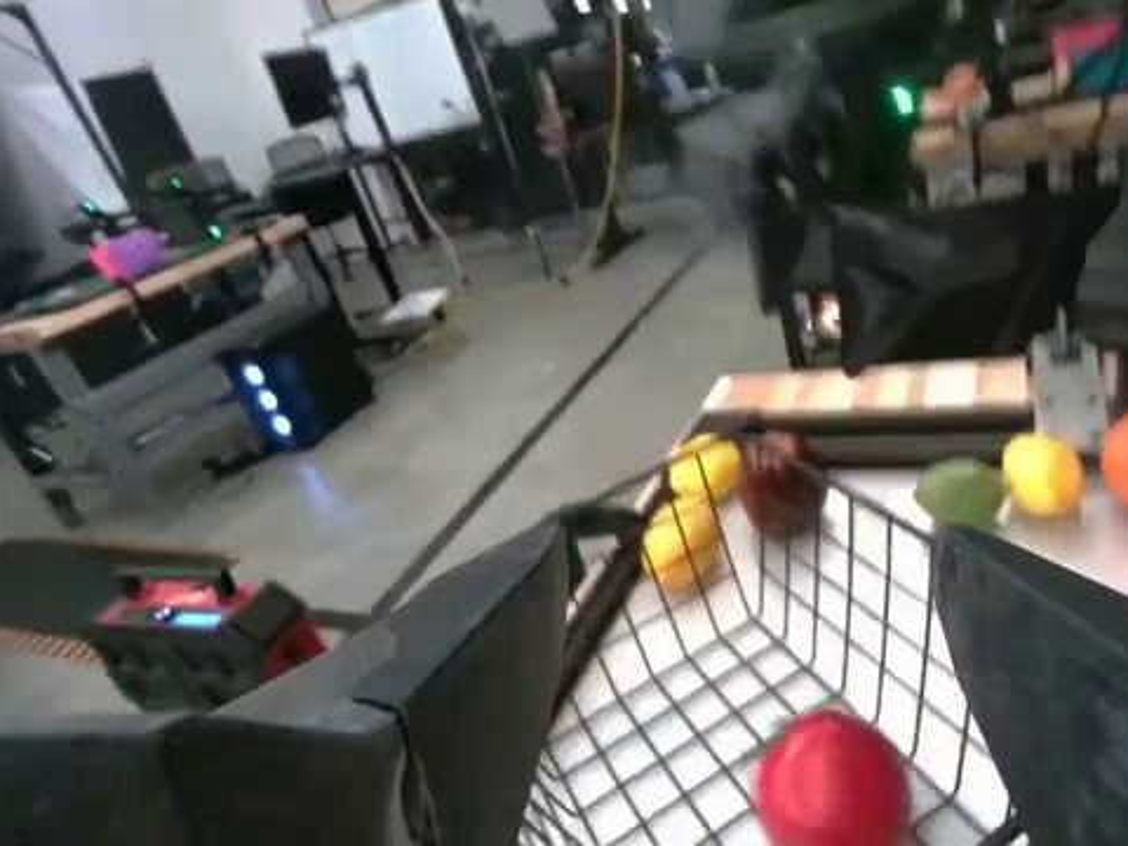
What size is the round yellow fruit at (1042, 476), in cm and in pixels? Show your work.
Physical span: about 5.4 cm
Opposite edges: (1042, 435), (1042, 515)
Span in the image = 515 - 435 = 80 px
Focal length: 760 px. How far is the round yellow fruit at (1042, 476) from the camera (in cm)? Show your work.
Distance from the camera = focal length * physical span / span in the image = 760 * 5.4 / 80 = 51.3 cm
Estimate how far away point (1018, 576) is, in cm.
8.6
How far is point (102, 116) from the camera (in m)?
3.640
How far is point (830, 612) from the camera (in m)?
0.495
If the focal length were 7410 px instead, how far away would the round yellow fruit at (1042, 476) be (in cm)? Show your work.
Distance from the camera = focal length * physical span / span in the image = 7410 * 5.4 / 80 = 500.2 cm
